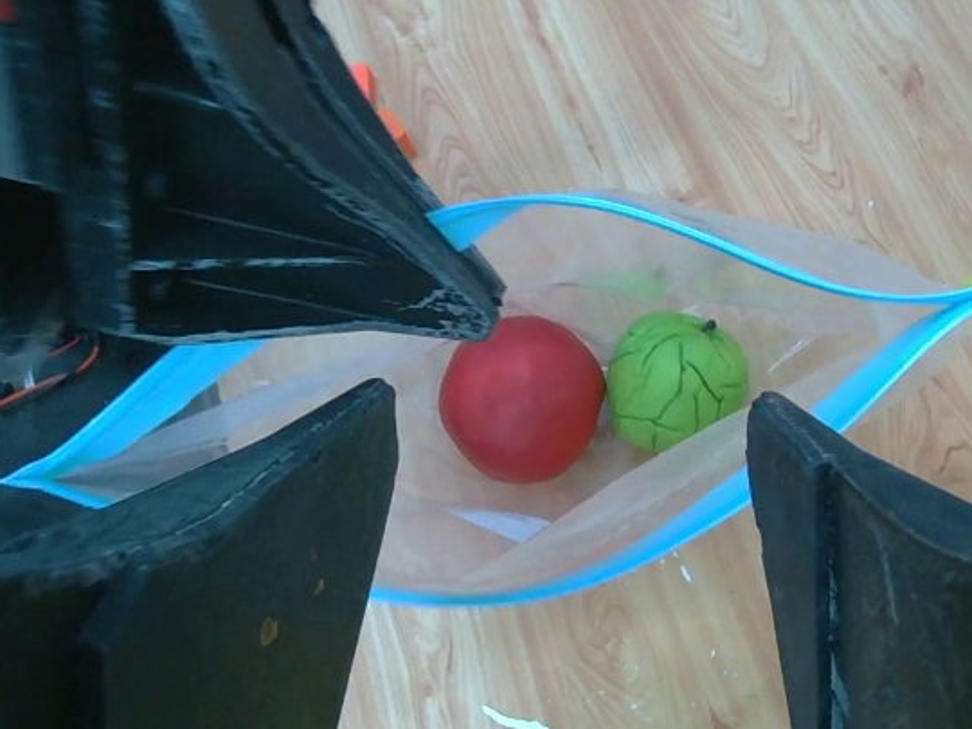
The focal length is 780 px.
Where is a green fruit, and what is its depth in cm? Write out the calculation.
Location: (674, 380)
Opposite edges: (608, 407), (735, 338)
Apparent size = √((735 - 608)² + (407 - 338)²) = 145 px
Real size ≈ 6.8 cm
Distance = focal length × real size / apparent size = 780 × 6.8 / 145 = 36.6 cm
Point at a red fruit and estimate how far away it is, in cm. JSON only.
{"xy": [522, 396], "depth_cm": 34.7}
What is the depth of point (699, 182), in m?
0.475
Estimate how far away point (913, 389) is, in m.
0.419
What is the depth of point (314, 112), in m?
0.139
